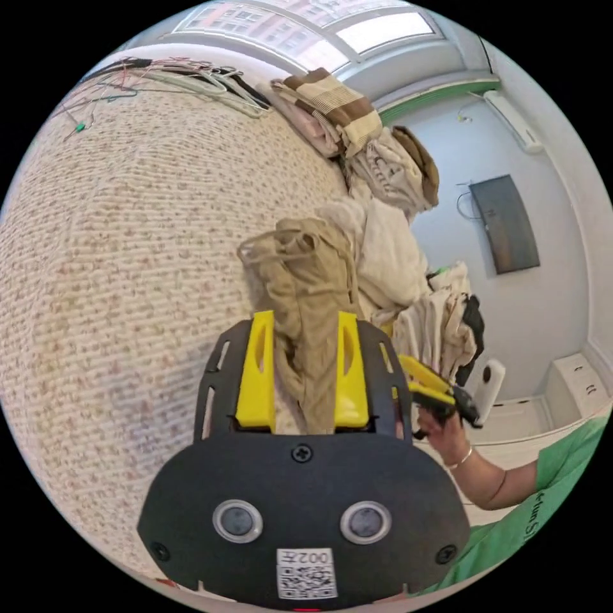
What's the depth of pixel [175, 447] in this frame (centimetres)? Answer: 13.1 cm
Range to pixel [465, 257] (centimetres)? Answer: 139.7 cm
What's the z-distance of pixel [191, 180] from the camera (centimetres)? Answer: 18.8 cm
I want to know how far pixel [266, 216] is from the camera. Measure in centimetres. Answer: 28.2 cm
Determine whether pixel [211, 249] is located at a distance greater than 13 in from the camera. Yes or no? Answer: No
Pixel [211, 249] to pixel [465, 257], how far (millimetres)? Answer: 2165 mm
